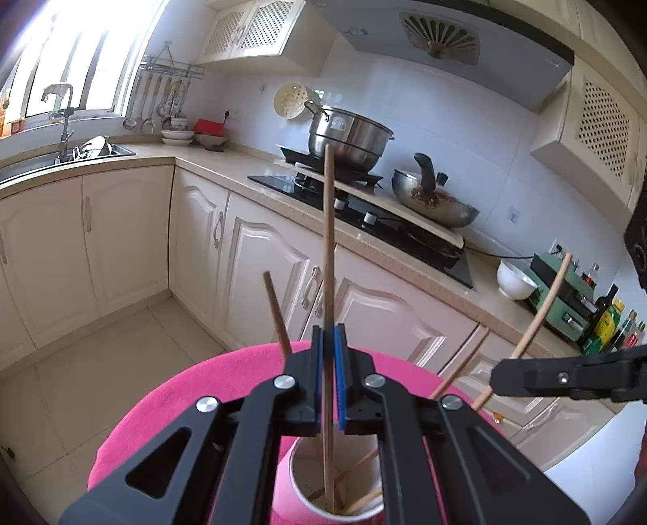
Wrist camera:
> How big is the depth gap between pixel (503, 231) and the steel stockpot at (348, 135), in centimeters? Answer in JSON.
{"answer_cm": 14.3}
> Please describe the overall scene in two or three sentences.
The photograph shows a kitchen with white cabinets, a beige countertop, a window above the sink, and a stove bearing cookware beneath a range hood. In the foreground, a black gripper is positioned over a white cup of wooden sticks on a round pink surface. Utensils hang on the far wall, and bottles stand on the counter at the right.
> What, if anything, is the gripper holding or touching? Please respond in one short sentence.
The gripper appears to be holding an upright wooden stick between its jaws.
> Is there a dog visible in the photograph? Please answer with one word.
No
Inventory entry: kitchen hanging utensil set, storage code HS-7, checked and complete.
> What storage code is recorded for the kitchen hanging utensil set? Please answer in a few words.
Storage code HS-7
